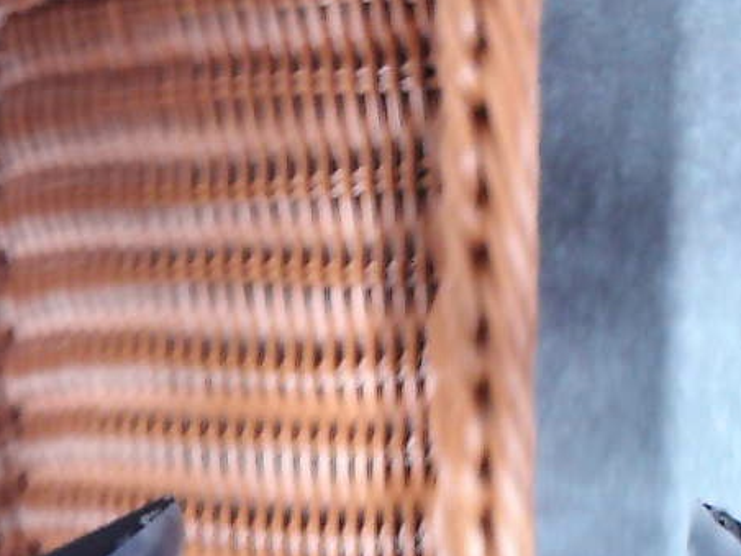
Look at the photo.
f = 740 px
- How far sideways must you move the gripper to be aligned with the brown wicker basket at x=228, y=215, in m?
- Approximately 0.055 meters to the left.
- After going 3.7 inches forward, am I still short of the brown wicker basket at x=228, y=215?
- no
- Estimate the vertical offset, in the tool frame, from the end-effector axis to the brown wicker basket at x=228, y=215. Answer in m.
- Move 0.043 meters up.
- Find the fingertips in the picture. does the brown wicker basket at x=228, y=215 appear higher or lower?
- The brown wicker basket at x=228, y=215 is higher in the picture.
